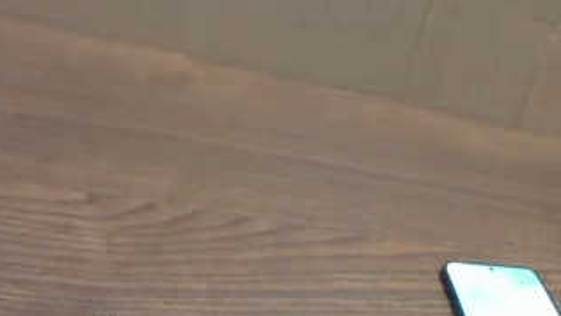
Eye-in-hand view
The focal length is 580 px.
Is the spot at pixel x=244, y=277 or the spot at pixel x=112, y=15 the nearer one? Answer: The spot at pixel x=244, y=277
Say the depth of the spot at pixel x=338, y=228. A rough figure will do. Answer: 41 centimetres
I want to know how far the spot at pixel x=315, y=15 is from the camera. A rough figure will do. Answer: 59 centimetres
